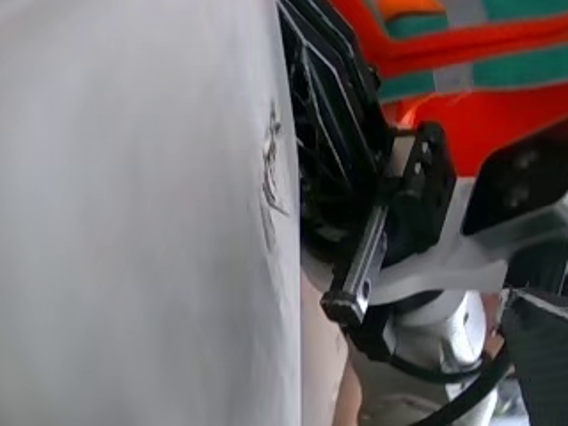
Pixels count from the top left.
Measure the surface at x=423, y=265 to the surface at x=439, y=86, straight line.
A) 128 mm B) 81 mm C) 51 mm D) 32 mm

A)

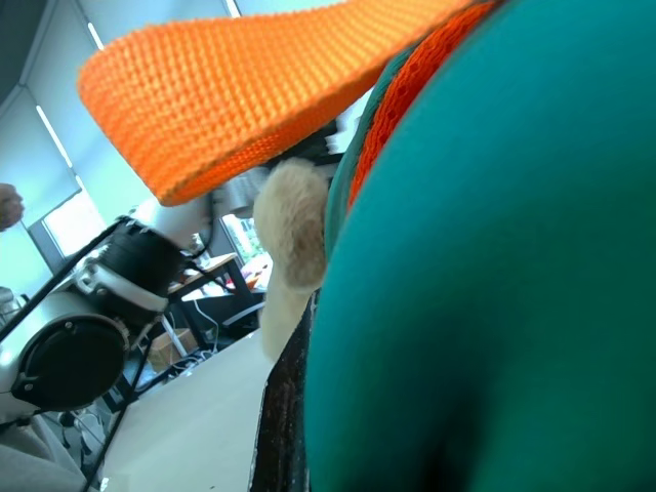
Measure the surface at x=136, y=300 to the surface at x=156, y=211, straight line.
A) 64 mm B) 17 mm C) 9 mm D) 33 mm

A)

